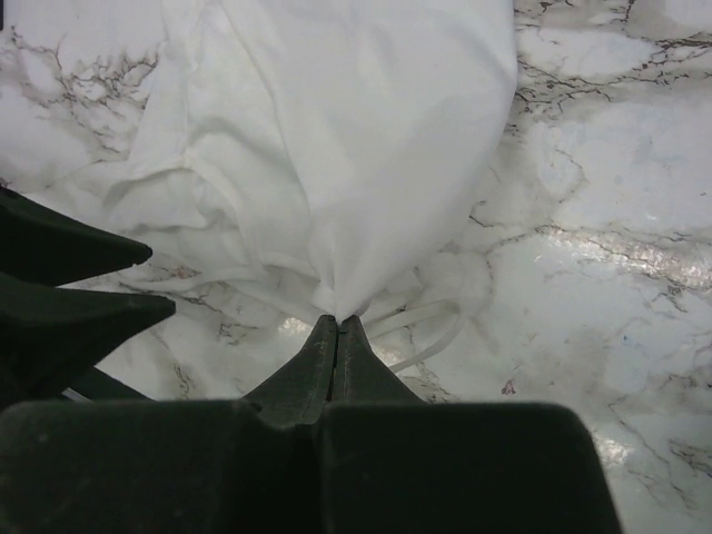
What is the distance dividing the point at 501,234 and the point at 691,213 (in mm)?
91

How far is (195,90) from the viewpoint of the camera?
27.3cm

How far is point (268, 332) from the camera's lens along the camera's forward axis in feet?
0.915

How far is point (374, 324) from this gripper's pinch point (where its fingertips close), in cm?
10.9

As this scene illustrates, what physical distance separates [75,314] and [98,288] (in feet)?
0.514

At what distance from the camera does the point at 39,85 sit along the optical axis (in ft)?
1.103

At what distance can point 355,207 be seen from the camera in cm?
21.4

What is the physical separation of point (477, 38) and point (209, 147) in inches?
6.79

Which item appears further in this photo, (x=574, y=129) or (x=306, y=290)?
(x=306, y=290)

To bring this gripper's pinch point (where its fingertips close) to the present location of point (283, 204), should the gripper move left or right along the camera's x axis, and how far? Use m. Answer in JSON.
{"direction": "left", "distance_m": 0.040}

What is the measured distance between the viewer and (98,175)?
0.319m

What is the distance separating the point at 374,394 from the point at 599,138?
0.687 ft

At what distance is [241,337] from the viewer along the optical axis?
11.20 inches

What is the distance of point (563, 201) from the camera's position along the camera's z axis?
0.230m

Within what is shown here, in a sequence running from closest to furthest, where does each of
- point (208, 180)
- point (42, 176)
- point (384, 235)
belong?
point (384, 235), point (208, 180), point (42, 176)

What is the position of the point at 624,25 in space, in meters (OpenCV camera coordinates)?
(0.137, -0.126, 0.222)

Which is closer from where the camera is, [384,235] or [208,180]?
[384,235]

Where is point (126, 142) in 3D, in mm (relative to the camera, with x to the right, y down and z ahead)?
(-168, -91, 312)

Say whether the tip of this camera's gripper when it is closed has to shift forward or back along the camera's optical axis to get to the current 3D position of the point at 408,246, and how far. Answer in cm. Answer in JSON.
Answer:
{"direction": "forward", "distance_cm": 5.7}

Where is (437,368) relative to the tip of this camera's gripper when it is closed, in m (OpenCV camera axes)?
(0.051, 0.037, 0.099)

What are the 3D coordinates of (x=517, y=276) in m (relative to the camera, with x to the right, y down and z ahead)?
(0.086, 0.004, 0.236)

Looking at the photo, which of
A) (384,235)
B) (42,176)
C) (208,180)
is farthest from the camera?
(42,176)

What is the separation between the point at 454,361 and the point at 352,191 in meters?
0.110

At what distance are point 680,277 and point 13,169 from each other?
18.15 inches

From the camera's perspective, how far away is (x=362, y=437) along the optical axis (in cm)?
3.2

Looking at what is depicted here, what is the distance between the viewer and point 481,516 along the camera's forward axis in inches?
1.13

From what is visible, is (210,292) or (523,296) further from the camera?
(210,292)
